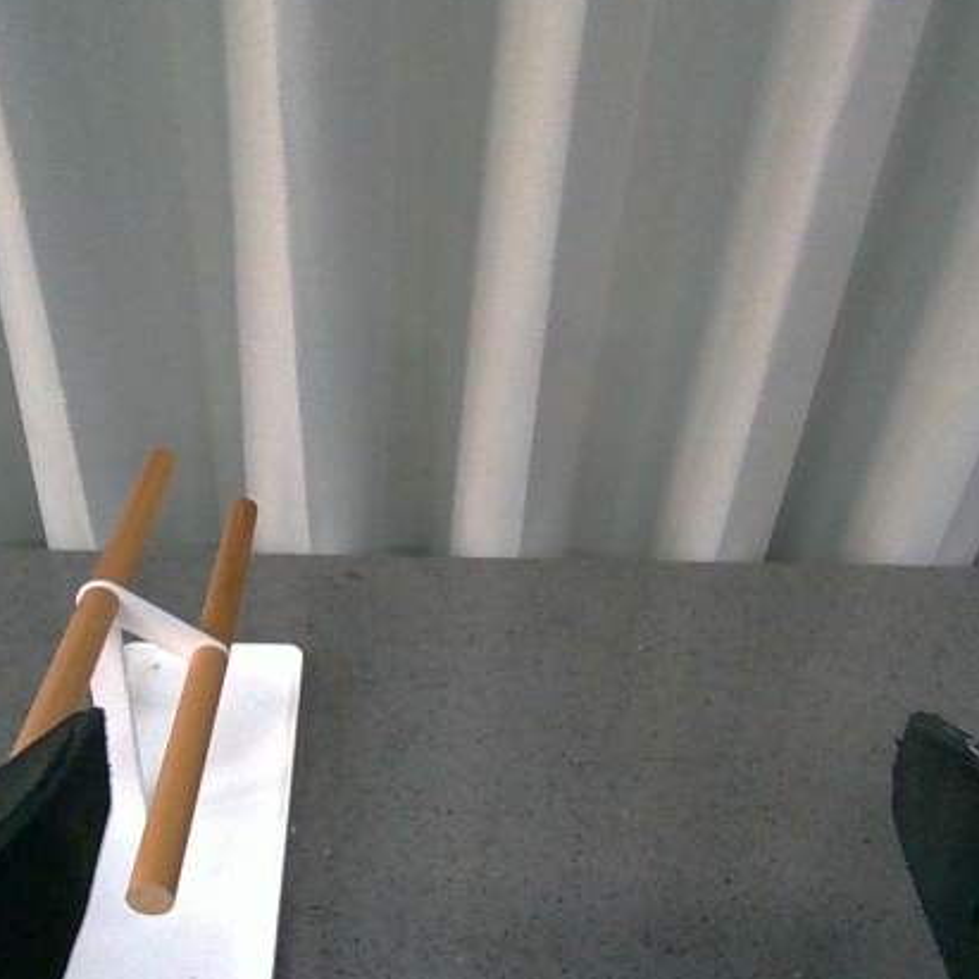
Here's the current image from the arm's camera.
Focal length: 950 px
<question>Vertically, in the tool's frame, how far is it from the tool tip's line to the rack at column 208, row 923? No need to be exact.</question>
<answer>273 millimetres down</answer>
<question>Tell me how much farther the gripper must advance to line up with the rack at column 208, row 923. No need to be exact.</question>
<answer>approx. 197 millimetres</answer>
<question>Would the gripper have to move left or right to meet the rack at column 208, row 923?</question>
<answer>left</answer>
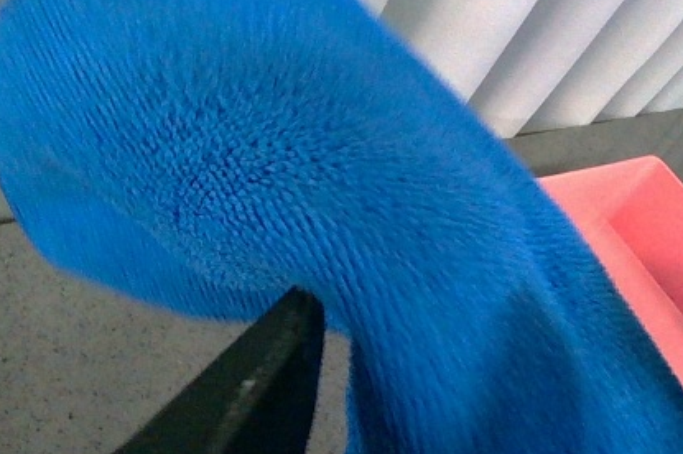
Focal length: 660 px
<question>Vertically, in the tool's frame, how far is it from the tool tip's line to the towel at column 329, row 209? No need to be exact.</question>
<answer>12 millimetres up</answer>
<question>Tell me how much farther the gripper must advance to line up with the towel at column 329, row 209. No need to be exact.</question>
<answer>approx. 9 millimetres</answer>
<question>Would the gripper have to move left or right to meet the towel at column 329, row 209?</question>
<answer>left</answer>
